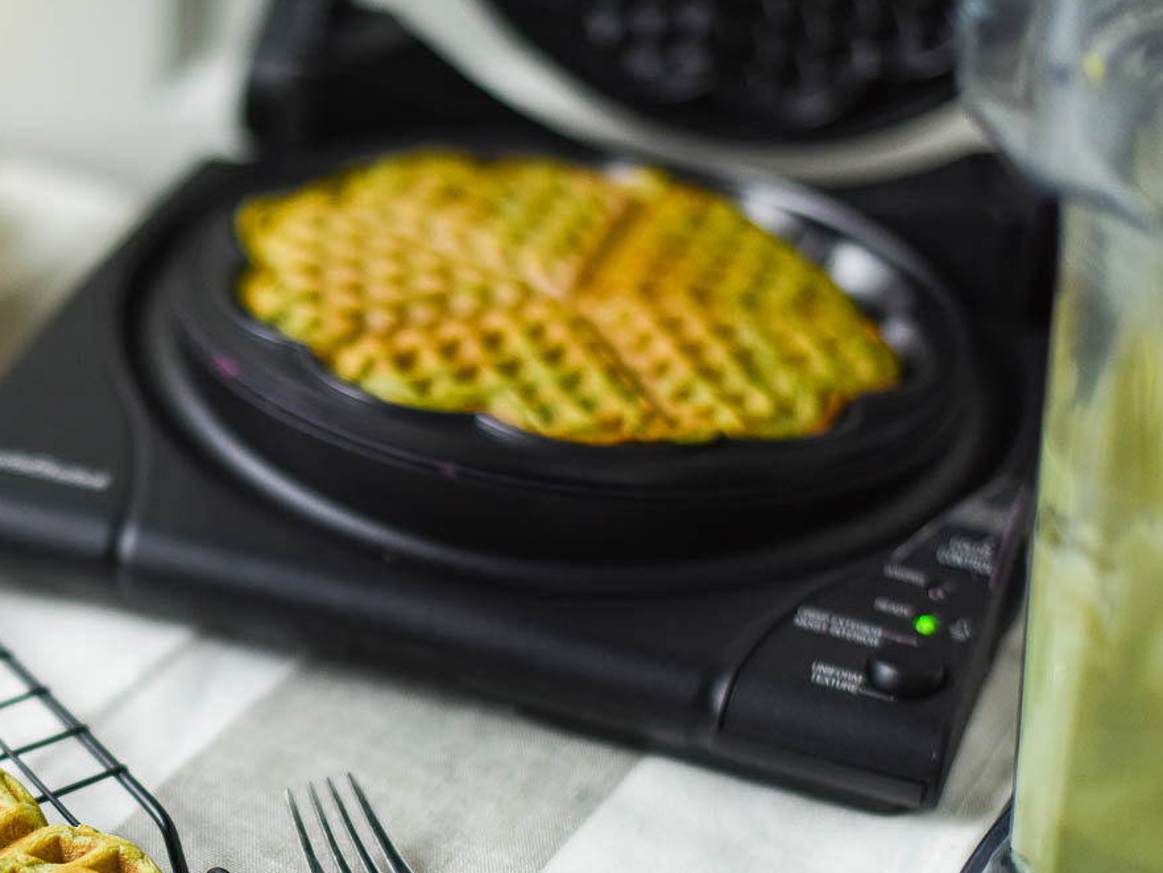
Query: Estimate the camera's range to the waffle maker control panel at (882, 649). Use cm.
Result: 69
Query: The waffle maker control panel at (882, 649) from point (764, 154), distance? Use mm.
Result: 239
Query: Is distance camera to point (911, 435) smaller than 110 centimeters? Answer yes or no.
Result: Yes
